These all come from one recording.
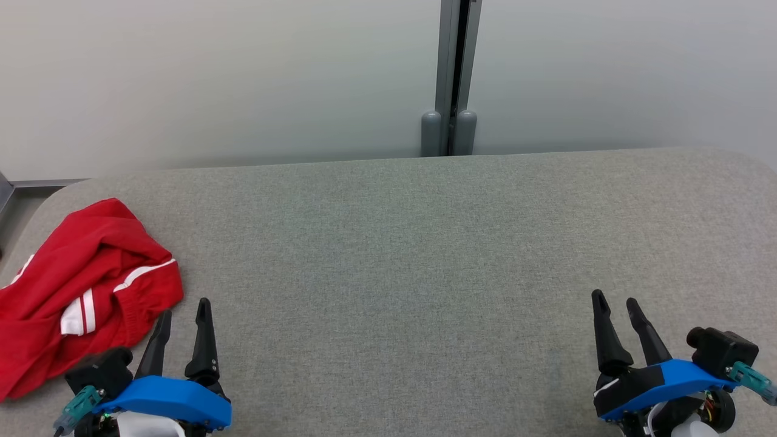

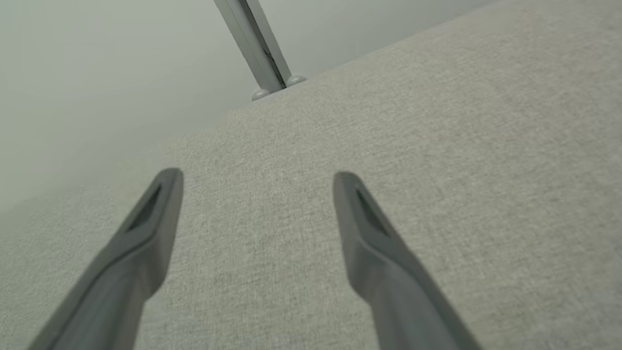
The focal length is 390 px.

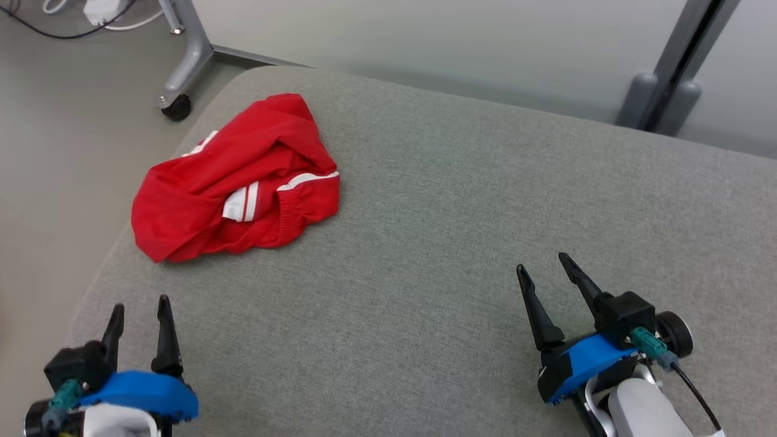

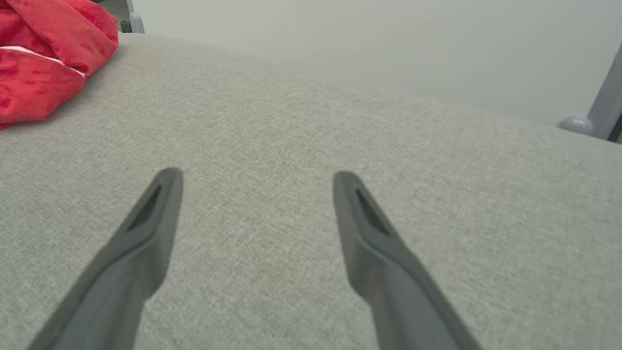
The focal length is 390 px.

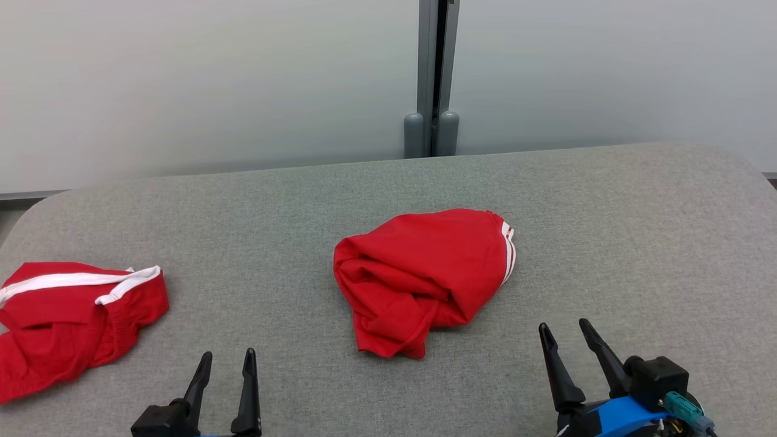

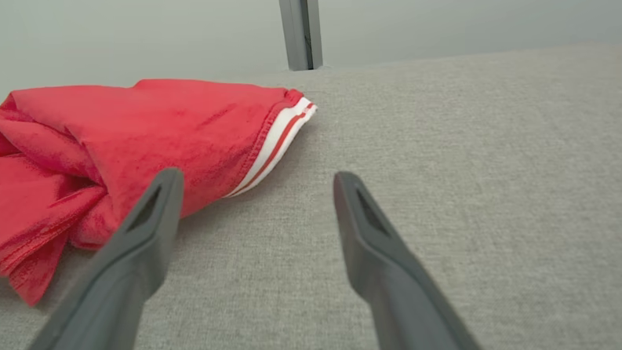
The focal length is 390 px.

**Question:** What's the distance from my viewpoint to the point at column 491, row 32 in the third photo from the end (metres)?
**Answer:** 0.543

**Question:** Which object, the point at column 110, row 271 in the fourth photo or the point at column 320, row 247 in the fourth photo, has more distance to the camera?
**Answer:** point at column 320, row 247 in the fourth photo

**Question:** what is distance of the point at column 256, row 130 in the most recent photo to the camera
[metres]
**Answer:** 0.228

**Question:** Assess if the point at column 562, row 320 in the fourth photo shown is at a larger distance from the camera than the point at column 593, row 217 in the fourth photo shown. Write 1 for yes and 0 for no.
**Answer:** 0

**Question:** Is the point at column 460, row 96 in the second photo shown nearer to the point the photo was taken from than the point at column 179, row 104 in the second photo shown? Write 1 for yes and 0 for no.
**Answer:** 1

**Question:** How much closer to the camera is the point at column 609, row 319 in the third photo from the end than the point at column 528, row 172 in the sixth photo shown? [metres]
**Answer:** 0.073

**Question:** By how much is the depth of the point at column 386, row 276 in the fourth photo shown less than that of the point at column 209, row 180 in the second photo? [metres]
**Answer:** 0.229

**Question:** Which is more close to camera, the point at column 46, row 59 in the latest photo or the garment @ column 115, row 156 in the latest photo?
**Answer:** garment @ column 115, row 156 in the latest photo

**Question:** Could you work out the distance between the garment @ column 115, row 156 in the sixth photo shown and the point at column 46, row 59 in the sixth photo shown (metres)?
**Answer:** 0.742

